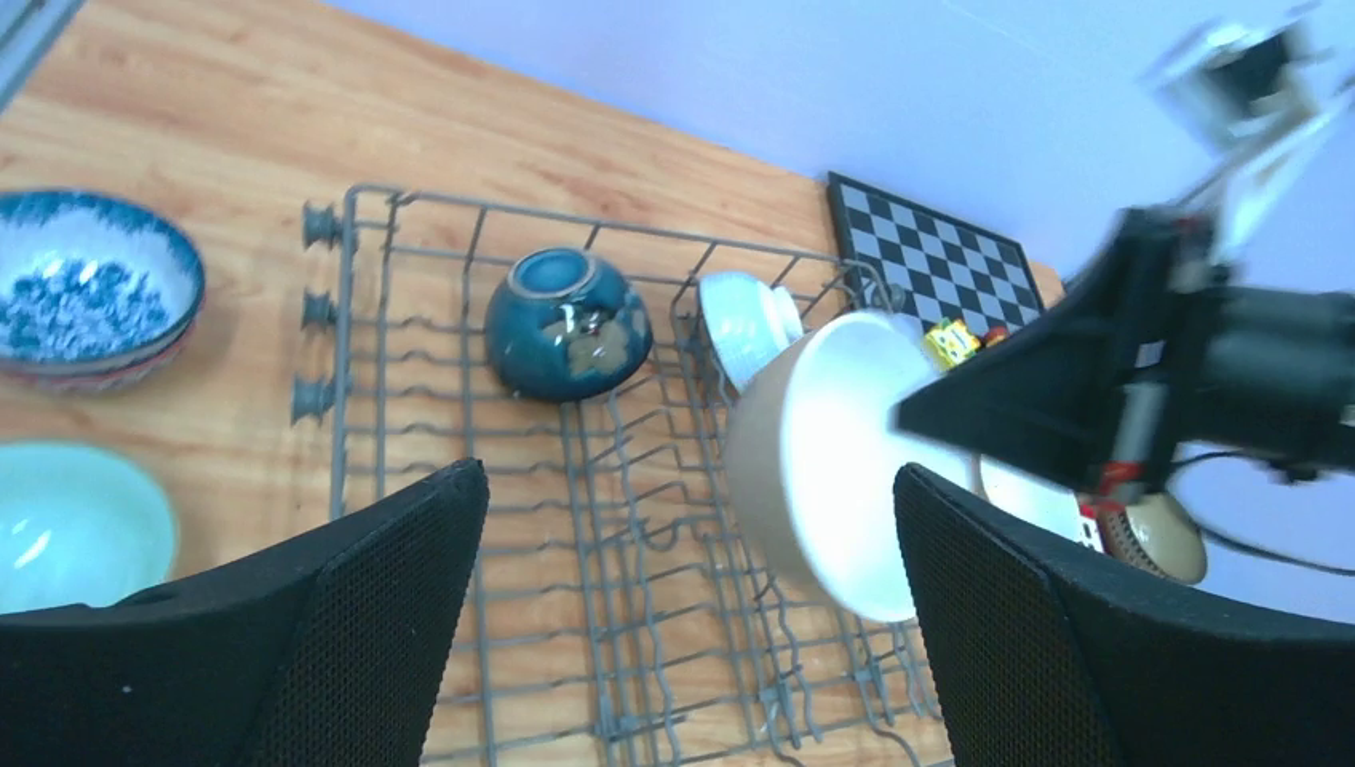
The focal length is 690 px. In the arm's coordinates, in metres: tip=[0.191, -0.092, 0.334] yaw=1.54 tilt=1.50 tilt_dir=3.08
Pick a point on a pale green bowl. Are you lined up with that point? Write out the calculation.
Pale green bowl: pixel (72, 520)
Spot straight below the gripper: (446, 718)
Error right in the picture ~ -0.198 m
Error up in the picture ~ 0.063 m
Picture right, in the arm's axes = (cos(yaw), sin(yaw)) = (cos(1.54), sin(1.54)) = (0.031, 1.000)
Picture up, in the arm's axes = (-sin(yaw), cos(yaw)) = (-1.000, 0.031)
Move = error right * picture right + error up * picture up = -0.198 * (0.031, 1.000) + 0.063 * (-1.000, 0.031) = (-0.069, -0.196) m
Goal = tip + move = (0.191, -0.092) + (-0.069, -0.196) = (0.122, -0.288) m
Length of the move = sqrt((-0.069)**2 + (-0.196)**2) = 0.208 m
Lined up (within 0.02 m)? 0.208 >= 0.02, so no
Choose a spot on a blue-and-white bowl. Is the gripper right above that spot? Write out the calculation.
Blue-and-white bowl: pixel (88, 304)
Spot straight below the gripper: (446, 718)
Error right in the picture ~ -0.253 m
Error up in the picture ~ 0.193 m
Picture right, in the arm's axes = (cos(yaw), sin(yaw)) = (cos(1.54), sin(1.54)) = (0.031, 1.000)
Picture up, in the arm's axes = (-sin(yaw), cos(yaw)) = (-1.000, 0.031)
Move = error right * picture right + error up * picture up = -0.253 * (0.031, 1.000) + 0.193 * (-1.000, 0.031) = (-0.201, -0.247) m
Goal = tip + move = (0.191, -0.092) + (-0.201, -0.247) = (-0.010, -0.339) m
Length of the move = sqrt((-0.201)**2 + (-0.247)**2) = 0.318 m
Lined up (within 0.02 m)? 0.318 >= 0.02, so no
